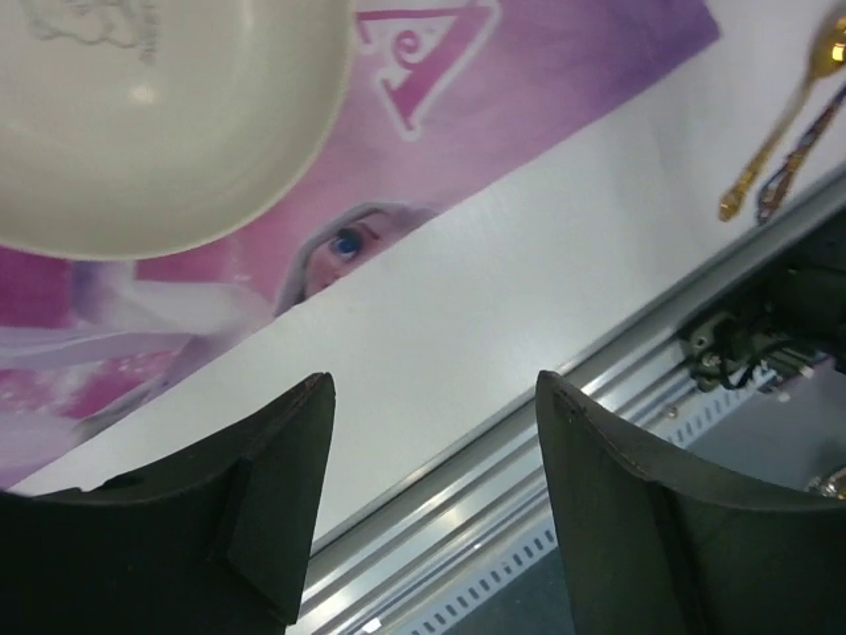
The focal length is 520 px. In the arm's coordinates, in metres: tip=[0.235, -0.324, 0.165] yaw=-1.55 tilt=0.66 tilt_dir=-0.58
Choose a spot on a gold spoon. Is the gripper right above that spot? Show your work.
Gold spoon: pixel (826, 60)
Spot straight below the gripper: (327, 273)
Offset right in the picture ≈ 0.349 m
Offset up in the picture ≈ 0.114 m
Picture right, in the arm's axes = (cos(yaw), sin(yaw)) = (cos(-1.55), sin(-1.55)) = (0.021, -1.000)
Picture up, in the arm's axes = (-sin(yaw), cos(yaw)) = (1.000, 0.021)
Move = offset right · picture right + offset up · picture up = 0.349 · (0.021, -1.000) + 0.114 · (1.000, 0.021) = (0.121, -0.347) m
New position = tip + move = (0.235, -0.324) + (0.121, -0.347) = (0.356, -0.671) m
Distance to move = √(0.121² + (-0.347)²) = 0.367 m
Lined up (within 0.02 m)? 0.367 ≥ 0.02, so no
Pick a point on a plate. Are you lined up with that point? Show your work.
Plate: pixel (160, 119)
Spot straight below the gripper: (327, 273)
Offset right in the picture ≈ -0.067 m
Offset up in the picture ≈ 0.076 m
Picture right, in the arm's axes = (cos(yaw), sin(yaw)) = (cos(-1.55), sin(-1.55)) = (0.021, -1.000)
Picture up, in the arm's axes = (-sin(yaw), cos(yaw)) = (1.000, 0.021)
Move = offset right · picture right + offset up · picture up = -0.067 · (0.021, -1.000) + 0.076 · (1.000, 0.021) = (0.075, 0.069) m
New position = tip + move = (0.235, -0.324) + (0.075, 0.069) = (0.310, -0.255) m
Distance to move = √(0.075² + 0.069²) = 0.102 m
Lined up (within 0.02 m)? 0.102 ≥ 0.02, so no
